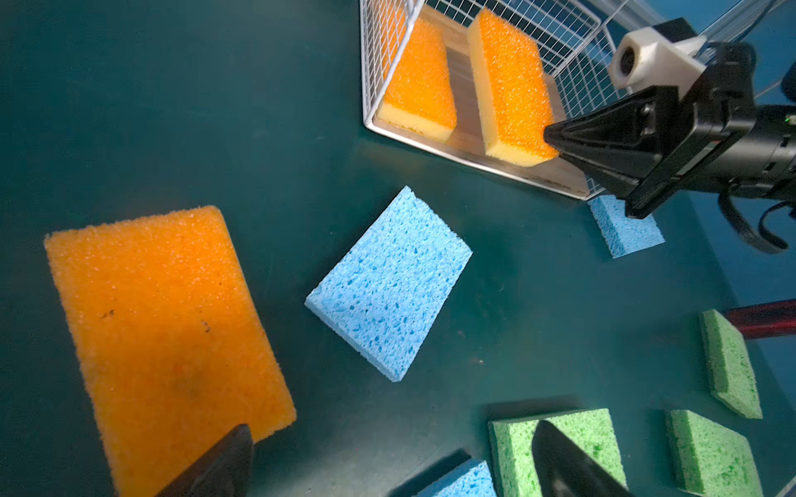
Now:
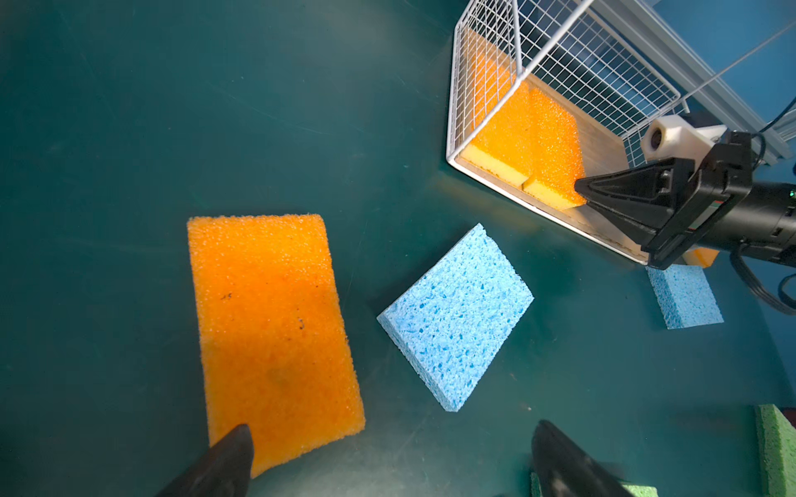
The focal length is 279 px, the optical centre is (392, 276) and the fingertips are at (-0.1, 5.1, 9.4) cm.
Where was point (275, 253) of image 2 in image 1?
[164, 256]
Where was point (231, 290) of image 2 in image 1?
[113, 307]
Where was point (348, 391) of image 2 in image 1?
[271, 386]
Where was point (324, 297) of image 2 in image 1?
[231, 294]
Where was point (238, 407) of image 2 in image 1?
[140, 428]
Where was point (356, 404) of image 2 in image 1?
[282, 396]
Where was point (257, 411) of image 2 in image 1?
[165, 428]
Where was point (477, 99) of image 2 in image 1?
[383, 52]
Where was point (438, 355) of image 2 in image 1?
[373, 328]
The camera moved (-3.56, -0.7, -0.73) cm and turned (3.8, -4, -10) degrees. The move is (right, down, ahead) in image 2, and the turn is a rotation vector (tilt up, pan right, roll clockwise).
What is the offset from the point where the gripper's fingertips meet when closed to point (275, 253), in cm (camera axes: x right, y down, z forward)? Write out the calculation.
Same point in image 1: (164, 256)
Lens distortion: small
Without the rotation = (164, 256) rotated by (-3.8, 4, 10) degrees = (201, 240)
Parallax in x = 201 - 275 = -74 px
Pixels from centre = 201 - 392 = -191 px
Depth = (focal length · move right - pixels from centre · move ahead) / parallax = (279 · (-3.56) - (-191) · (-0.73)) / (-74) = (-993.24 - 139.43) / (-74) = -1132.67 / (-74) = 15.3 cm
Right of the camera = (x - centre x) · depth / focal length = (275 - 392) · 15.3 / 279 = -6.4 cm
Down from the camera = (y - centre y) · depth / focal length = (253 - 276) · 15.3 / 279 = -1.3 cm
Offset = (right, down, depth) - fingertips = (-6.4, -1.3, 15.3) - (-0.1, 5.1, 9.4) = (-6.3, -6.4, 5.9) cm
Would closing now pinch that exact spot? no
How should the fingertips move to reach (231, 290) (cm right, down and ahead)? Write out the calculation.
Same point in image 1: (113, 307)
Lens distortion: small
Without the rotation = (113, 307) rotated by (-3.8, 4, 10) degrees = (146, 279)
Parallax in x = 146 - 231 = -85 px
Pixels from centre = 146 - 392 = -246 px
Depth = (focal length · move right - pixels from centre · move ahead) / parallax = (279 · (-3.56) - (-246) · (-0.73)) / (-85) = (-993.24 - 179.58) / (-85) = -1172.82 / (-85) = 13.8 cm
Right of the camera = (x - centre x) · depth / focal length = (231 - 392) · 13.8 / 279 = -8.0 cm
Down from the camera = (y - centre y) · depth / focal length = (290 - 276) · 13.8 / 279 = 0.7 cm
Offset = (right, down, depth) - fingertips = (-8.0, 0.7, 13.8) - (-0.1, 5.1, 9.4) = (-7.9, -4.4, 4.4) cm
Would closing now pinch that exact spot? no
